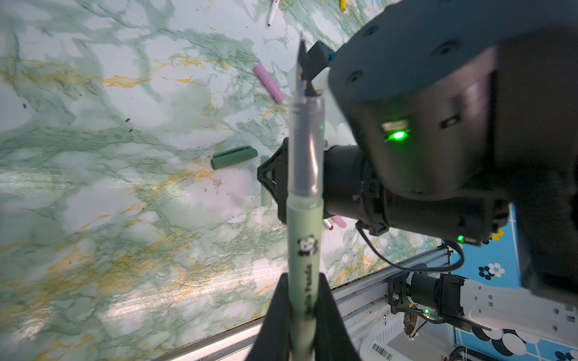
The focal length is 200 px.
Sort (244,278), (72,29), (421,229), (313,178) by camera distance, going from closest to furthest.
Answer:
1. (313,178)
2. (421,229)
3. (72,29)
4. (244,278)

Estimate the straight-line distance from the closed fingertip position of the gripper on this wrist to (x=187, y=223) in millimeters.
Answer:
172

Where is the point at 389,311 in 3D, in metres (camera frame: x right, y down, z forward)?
(0.189, 0.293, 0.440)

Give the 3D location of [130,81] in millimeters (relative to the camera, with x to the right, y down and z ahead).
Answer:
(-168, -78, 197)

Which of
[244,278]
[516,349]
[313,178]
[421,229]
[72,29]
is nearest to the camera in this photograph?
[313,178]

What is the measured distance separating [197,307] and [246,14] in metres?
0.349

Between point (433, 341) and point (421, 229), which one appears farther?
point (433, 341)

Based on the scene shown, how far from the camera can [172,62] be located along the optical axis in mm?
221

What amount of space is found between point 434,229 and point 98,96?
0.921 feet

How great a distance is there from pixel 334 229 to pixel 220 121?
24.9 centimetres

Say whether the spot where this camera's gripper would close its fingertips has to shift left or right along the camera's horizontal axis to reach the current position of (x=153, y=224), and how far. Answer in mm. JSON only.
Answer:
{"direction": "left", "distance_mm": 145}

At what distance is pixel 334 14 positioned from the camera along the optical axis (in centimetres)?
41.8

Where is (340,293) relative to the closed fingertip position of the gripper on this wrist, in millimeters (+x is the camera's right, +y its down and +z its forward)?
(69, 157, 261)

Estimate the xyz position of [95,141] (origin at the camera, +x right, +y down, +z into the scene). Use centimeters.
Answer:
(-18.1, -2.1, 17.7)

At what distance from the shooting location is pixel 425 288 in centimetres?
46.0

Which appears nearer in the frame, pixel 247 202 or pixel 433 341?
pixel 247 202

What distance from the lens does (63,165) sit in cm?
16.4

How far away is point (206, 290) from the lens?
0.221 meters

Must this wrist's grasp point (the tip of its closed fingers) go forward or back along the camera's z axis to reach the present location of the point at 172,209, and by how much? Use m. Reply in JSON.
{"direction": "forward", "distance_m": 0.114}

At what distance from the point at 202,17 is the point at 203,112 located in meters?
0.111

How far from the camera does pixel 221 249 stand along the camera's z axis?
235 mm

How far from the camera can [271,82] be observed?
289 mm

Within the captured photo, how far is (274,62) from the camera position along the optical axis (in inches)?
12.16

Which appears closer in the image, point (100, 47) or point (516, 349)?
point (100, 47)

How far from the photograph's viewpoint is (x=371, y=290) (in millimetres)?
411

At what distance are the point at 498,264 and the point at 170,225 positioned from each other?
0.868 m

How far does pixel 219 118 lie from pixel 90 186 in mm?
130
